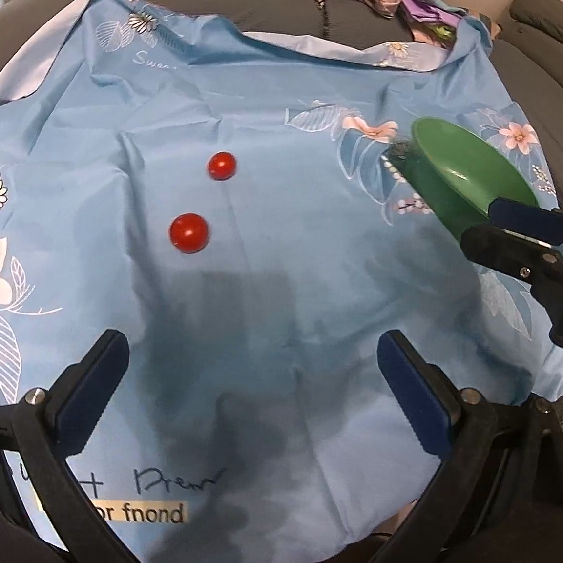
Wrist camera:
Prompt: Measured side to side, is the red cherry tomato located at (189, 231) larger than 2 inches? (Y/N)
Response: N

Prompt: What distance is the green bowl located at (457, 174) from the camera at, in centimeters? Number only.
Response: 36.1

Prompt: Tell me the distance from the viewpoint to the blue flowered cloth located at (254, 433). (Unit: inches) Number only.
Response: 5.5

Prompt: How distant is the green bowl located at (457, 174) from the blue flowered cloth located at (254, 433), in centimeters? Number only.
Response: 42.6

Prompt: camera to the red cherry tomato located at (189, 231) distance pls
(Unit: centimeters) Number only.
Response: 22.2

